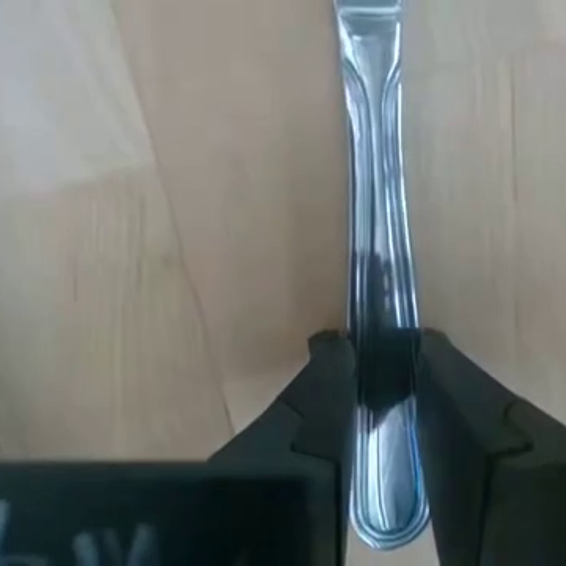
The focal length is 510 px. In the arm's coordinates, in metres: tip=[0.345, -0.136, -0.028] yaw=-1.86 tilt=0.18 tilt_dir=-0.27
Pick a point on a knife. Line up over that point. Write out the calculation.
Knife: at (382, 315)
Spot straight below the gripper: (377, 369)
Offset right in the image ≈ -0.001 m
Offset up in the image ≈ 0.017 m
Image right, in the arm's axes = (cos(yaw), sin(yaw)) = (cos(-1.86), sin(-1.86)) = (-0.285, -0.958)
Image up, in the arm's axes = (-sin(yaw), cos(yaw)) = (0.958, -0.285)
Move = offset right × image right + offset up × image up = -0.001 × (-0.285, -0.958) + 0.017 × (0.958, -0.285) = (0.017, -0.004) m
Target = tip + move = (0.345, -0.136) + (0.017, -0.004) = (0.362, -0.140) m
Length of the move = √(0.017² + (-0.004)²) = 0.017 m
Lined up before the move (within 0.02 m)? 0.017 < 0.02, so yes
